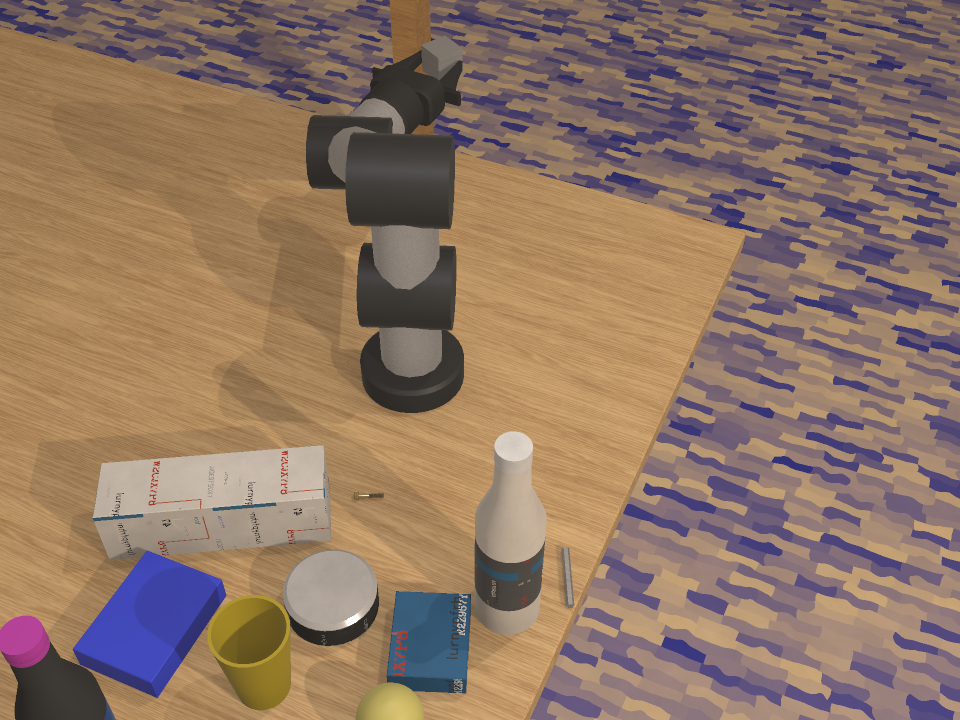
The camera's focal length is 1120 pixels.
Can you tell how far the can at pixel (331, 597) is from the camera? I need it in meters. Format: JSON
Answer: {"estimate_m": 1.000}
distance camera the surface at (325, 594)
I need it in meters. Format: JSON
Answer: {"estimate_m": 1.002}
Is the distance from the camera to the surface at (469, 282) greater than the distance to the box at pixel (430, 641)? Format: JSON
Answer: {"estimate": true}
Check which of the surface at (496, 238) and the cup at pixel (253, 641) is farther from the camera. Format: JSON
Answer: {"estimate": "surface at (496, 238)"}
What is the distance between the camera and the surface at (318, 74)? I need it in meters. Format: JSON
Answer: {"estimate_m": 3.045}
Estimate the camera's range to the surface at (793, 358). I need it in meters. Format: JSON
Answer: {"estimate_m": 2.306}
